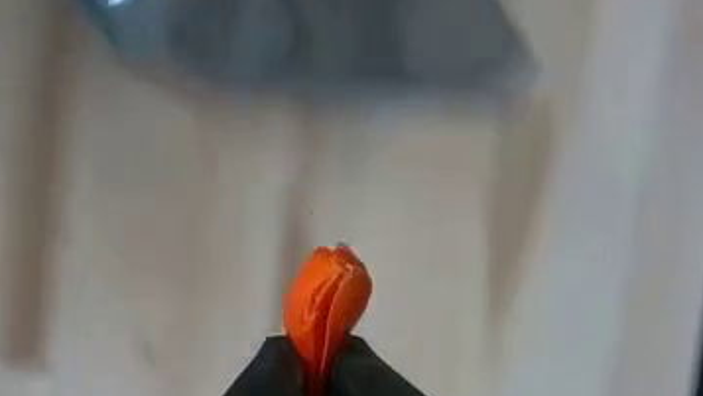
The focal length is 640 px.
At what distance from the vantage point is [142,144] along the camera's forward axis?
0.245m

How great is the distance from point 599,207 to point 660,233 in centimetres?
3.9

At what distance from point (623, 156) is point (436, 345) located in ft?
0.422

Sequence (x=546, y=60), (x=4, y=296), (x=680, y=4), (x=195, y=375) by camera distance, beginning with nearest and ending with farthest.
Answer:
(x=4, y=296), (x=195, y=375), (x=546, y=60), (x=680, y=4)

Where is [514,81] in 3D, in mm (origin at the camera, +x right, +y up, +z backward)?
(71, 51, -305)

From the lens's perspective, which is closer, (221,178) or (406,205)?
(221,178)

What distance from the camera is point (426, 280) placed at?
29.1cm

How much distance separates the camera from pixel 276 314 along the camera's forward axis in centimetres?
26.6

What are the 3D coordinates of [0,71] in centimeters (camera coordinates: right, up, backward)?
(-13.0, 4.8, -22.6)

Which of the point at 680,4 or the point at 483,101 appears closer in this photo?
the point at 483,101

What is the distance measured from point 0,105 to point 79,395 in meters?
0.116

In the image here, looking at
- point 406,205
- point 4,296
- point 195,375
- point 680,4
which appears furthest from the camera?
point 680,4

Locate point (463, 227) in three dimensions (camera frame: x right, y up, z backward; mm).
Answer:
(49, -14, -297)

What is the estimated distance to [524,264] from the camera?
31.0 cm

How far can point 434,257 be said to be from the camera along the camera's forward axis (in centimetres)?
29.2

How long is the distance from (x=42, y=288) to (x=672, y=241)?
29.7 cm

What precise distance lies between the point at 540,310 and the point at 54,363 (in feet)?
0.723

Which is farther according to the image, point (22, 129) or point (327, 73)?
point (327, 73)

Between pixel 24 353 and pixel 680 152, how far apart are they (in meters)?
0.316

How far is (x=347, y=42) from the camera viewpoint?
27.5 centimetres

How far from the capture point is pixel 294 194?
268mm

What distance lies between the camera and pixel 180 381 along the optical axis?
0.251m

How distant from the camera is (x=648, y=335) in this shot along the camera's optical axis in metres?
0.337
